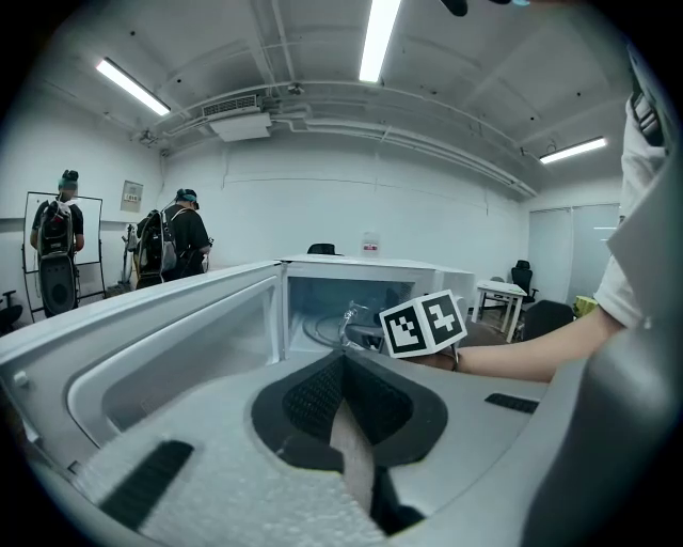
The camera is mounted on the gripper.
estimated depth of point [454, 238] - 2527 mm
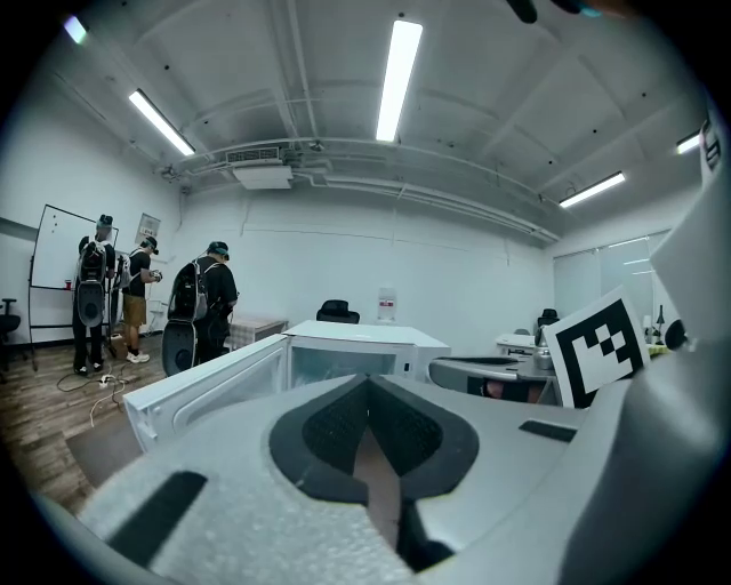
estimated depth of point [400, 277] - 2667 mm
